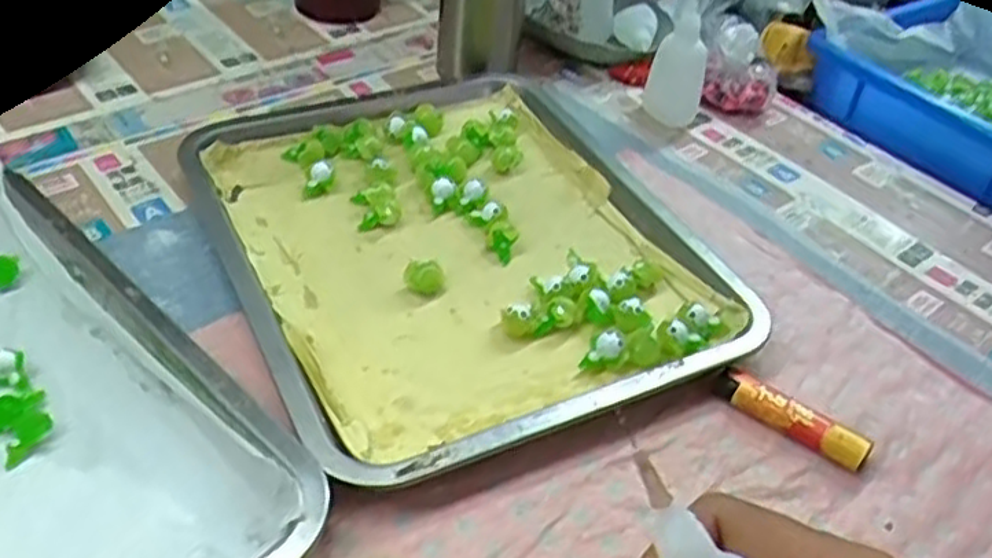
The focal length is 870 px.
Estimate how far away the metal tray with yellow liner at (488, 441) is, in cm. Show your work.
Endpoints: (301, 442), (740, 278)
True size ≈ 27.9 cm
Size in the image = √((740 − 301)² + (442 − 278)²) = 469 px
Distance = focal length × true size ÷ size in the image = 870 × 27.9 ÷ 469 = 51.8 cm
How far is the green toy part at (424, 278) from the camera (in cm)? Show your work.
Endpoints: (402, 278), (445, 278)
True size ≈ 2.4 cm
Size in the image = 445 − 402 = 43 px
Distance = focal length × true size ÷ size in the image = 870 × 2.4 ÷ 43 = 48.6 cm
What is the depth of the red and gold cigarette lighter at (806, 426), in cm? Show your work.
Endpoints: (721, 377), (868, 457)
True size ≈ 8.4 cm
Size in the image = √((868 − 721)² + (457 − 377)²) = 167 px
Distance = focal length × true size ÷ size in the image = 870 × 8.4 ÷ 167 = 43.8 cm
